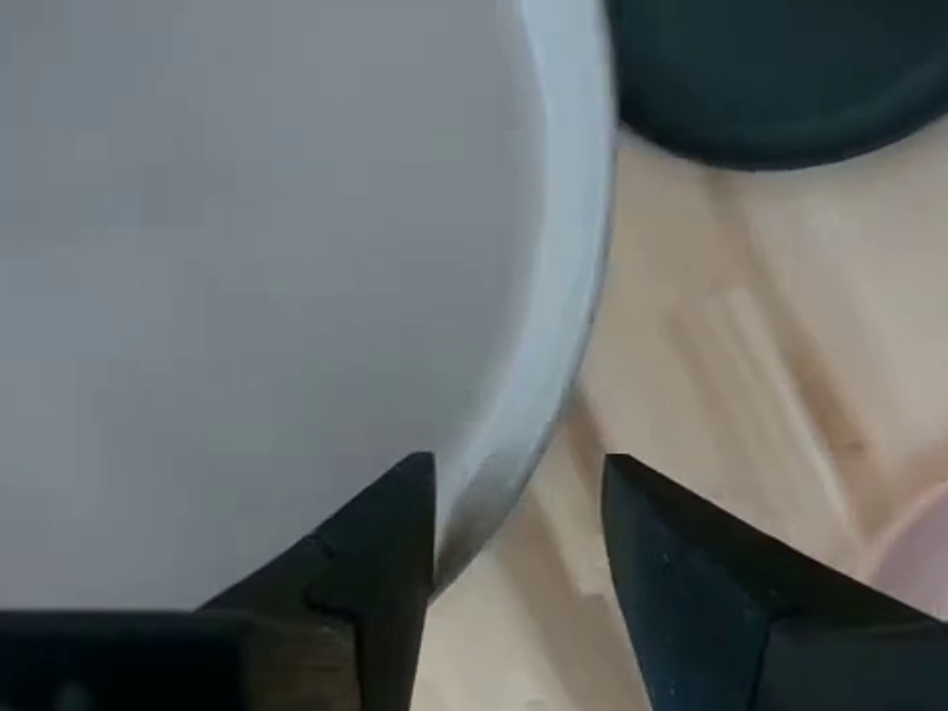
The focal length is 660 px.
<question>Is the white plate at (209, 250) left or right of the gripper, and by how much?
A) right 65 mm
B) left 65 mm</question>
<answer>B</answer>
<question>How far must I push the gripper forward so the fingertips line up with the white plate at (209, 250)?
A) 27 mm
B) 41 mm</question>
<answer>B</answer>
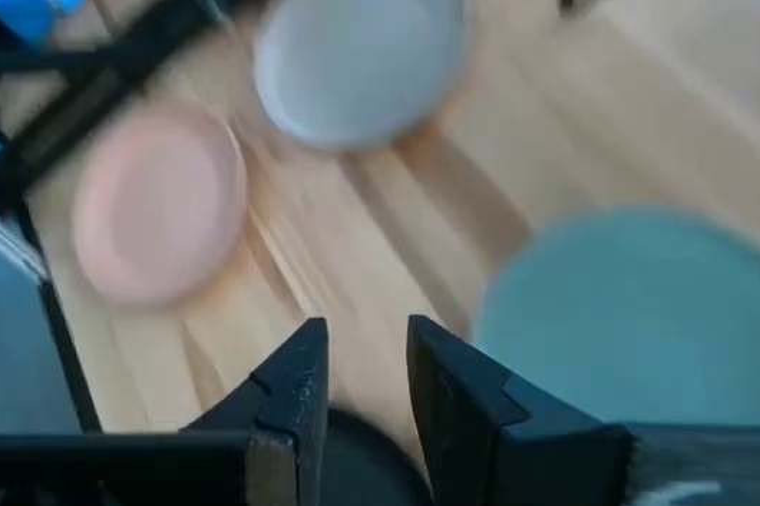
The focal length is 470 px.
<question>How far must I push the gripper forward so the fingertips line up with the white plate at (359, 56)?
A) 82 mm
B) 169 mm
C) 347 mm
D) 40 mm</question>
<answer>C</answer>
